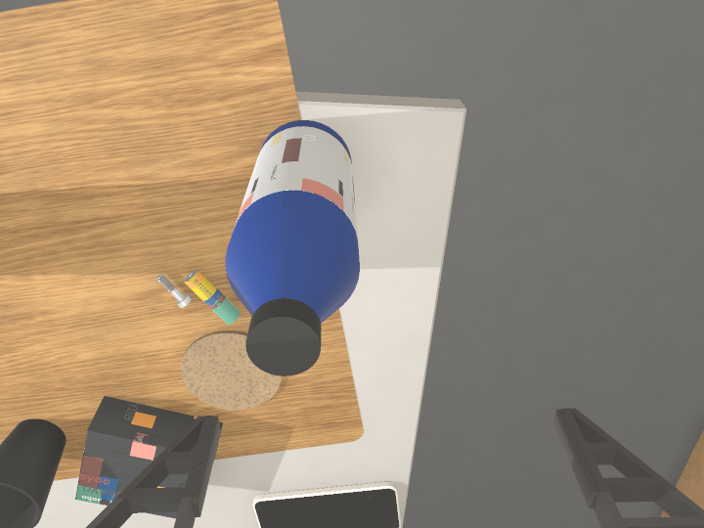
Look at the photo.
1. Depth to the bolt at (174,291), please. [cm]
Maybe 44.9 cm.
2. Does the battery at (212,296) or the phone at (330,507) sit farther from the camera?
Farther: the phone
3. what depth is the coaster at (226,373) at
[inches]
The camera is 19.5 in from the coaster at (226,373).
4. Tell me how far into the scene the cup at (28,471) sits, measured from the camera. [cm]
Somewhere near 47.2 cm.
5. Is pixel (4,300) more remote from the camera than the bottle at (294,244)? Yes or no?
yes
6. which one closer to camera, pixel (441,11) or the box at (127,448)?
The box at (127,448).
